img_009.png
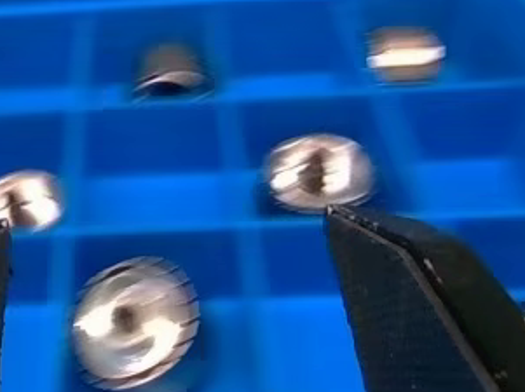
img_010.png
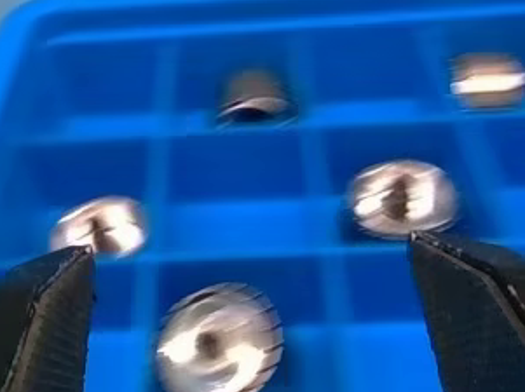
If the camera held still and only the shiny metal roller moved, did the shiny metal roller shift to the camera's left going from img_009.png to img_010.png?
no
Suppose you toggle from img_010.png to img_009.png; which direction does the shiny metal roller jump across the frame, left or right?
left
